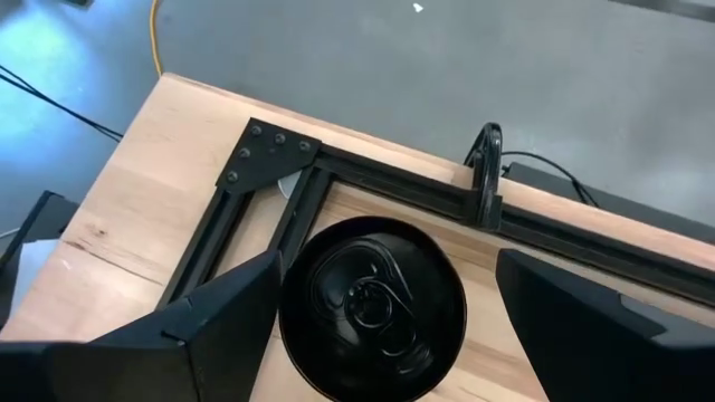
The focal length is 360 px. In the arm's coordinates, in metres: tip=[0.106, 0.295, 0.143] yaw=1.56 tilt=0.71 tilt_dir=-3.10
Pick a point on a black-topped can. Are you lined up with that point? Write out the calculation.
Black-topped can: at (372, 310)
Going straight down, the gripper lands at: (393, 266)
Gap right in the image ≈ -0.006 m
Gap up in the image ≈ -0.013 m
Image right, in the arm's axes = (cos(yaw), sin(yaw)) = (cos(1.56), sin(1.56)) = (0.011, 1.000)
Image up, in the arm's axes = (-sin(yaw), cos(yaw)) = (-1.000, 0.011)
Move = gap right * image right + gap up * image up = -0.006 * (0.011, 1.000) + (-0.013) * (-1.000, 0.011) = (0.013, -0.006) m
Target = tip + move = (0.106, 0.295) + (0.013, -0.006) = (0.119, 0.289) m
Distance to move = sqrt(0.013^2 + (-0.006)^2) = 0.014 m
Lined up (within 0.02 m)? 0.014 < 0.02, so yes
